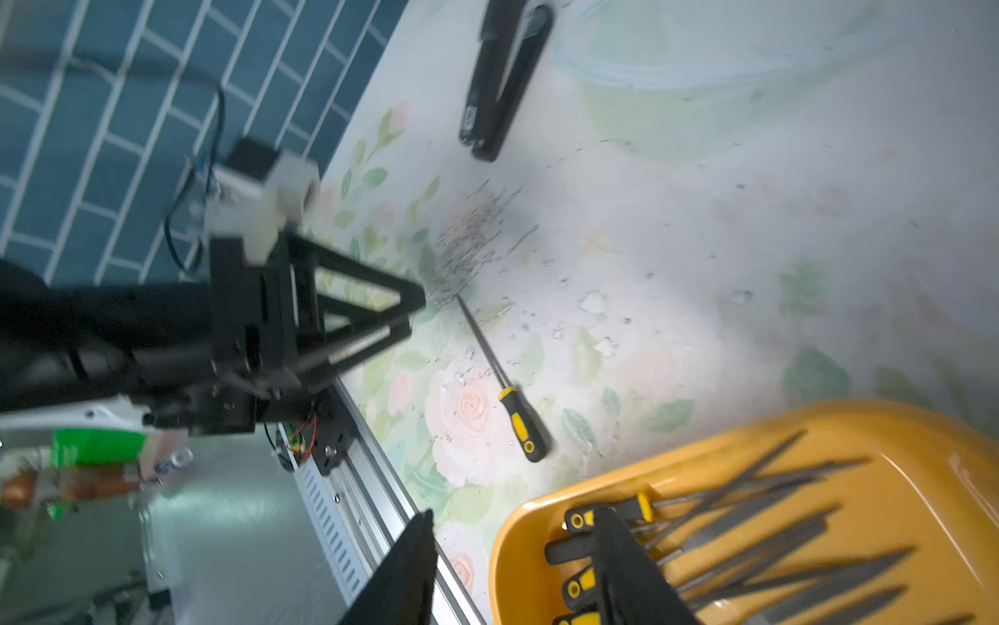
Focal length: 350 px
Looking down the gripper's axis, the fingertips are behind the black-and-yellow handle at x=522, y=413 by 16.9 cm.
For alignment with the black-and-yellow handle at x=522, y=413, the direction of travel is right.
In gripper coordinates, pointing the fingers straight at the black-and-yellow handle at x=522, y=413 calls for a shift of 1.5 cm to the right and 10.6 cm down.
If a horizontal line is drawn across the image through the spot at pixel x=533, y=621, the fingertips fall above it.
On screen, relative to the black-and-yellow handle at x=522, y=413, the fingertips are lower.
